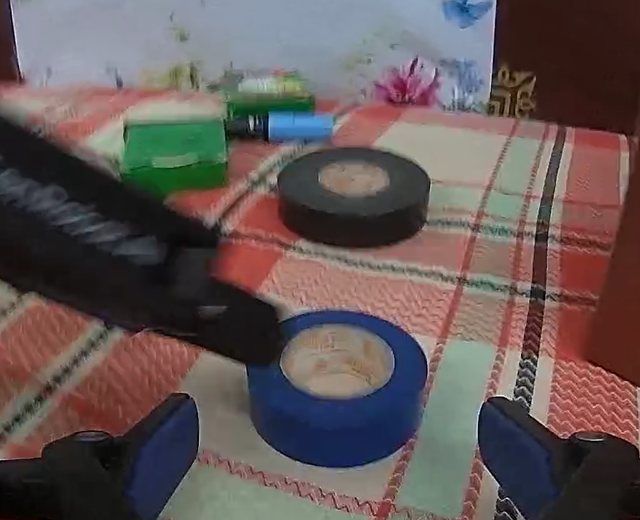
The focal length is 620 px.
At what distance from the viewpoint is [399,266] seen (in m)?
0.256

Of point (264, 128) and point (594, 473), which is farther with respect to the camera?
point (264, 128)

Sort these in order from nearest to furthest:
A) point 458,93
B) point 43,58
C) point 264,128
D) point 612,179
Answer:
1. point 612,179
2. point 264,128
3. point 458,93
4. point 43,58

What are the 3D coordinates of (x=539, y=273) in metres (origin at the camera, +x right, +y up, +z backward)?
(0.093, -0.006, -0.251)

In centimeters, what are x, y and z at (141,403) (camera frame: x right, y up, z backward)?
(-5.6, -4.5, -18.6)

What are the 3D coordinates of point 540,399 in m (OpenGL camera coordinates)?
(0.071, -0.045, -0.187)

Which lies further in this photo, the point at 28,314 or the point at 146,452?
the point at 28,314

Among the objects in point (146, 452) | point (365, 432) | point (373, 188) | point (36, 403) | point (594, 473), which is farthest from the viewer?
point (373, 188)

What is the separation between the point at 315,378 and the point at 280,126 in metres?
0.223

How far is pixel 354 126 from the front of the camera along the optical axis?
38.8 centimetres

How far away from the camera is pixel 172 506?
6.03 inches

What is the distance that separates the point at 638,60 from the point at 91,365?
0.390 meters

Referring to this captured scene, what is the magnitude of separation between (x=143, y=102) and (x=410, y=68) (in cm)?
20.1

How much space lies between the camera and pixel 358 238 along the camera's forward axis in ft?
0.881

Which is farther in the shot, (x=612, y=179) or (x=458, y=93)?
(x=458, y=93)

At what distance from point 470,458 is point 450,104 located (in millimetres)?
327

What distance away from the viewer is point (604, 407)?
0.182 meters

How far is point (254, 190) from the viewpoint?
314 mm

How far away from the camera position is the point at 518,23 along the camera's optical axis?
1.301 feet

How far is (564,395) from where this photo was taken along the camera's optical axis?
0.188 metres

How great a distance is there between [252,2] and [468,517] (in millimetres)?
415

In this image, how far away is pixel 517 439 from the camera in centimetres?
10.7

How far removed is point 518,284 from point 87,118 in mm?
324
